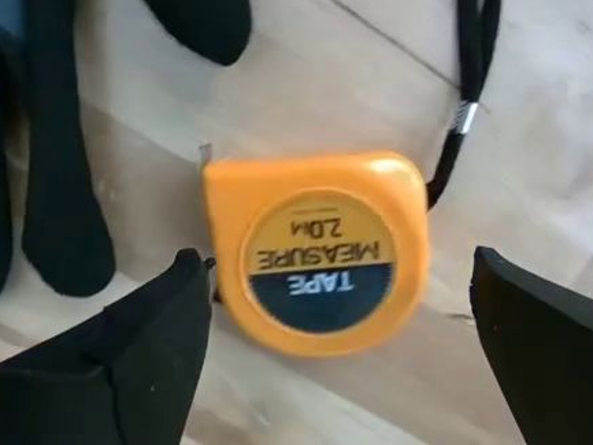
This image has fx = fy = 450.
Operator: What depth does the camera see the orange tape measure at, in inches? No need to be exact.
Robot: 5
